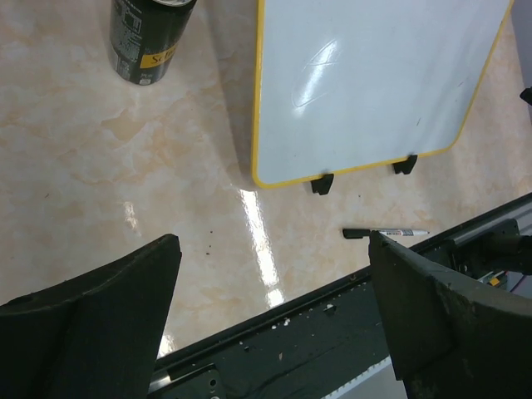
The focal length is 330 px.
> Does moving the dark can at column 146, row 27 to the image centre require increasing its x-coordinate?
yes
> If the camera pans steadily, which direction, right or left, keeps the dark can at column 146, row 27 in view the longest?
left
